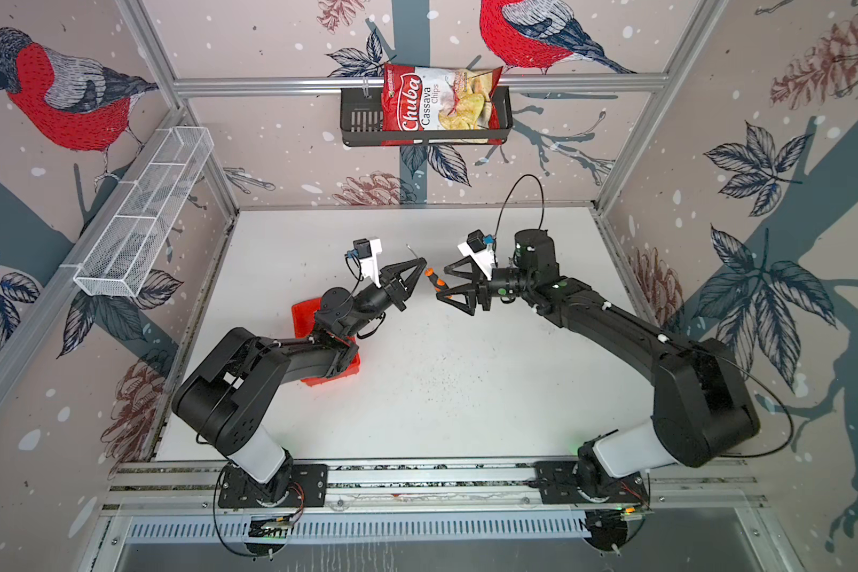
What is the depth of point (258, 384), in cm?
46.9
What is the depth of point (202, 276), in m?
1.121
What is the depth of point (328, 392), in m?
0.876
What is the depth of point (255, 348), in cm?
52.5
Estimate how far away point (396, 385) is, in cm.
87.9
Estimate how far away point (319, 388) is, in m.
0.872
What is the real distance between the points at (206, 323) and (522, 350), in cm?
79.0
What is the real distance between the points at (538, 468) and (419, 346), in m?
0.345
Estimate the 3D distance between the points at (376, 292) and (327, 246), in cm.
45.5
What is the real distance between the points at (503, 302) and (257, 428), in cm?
51.2
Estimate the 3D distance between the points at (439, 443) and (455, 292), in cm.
33.5
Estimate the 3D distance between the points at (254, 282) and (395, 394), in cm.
49.4
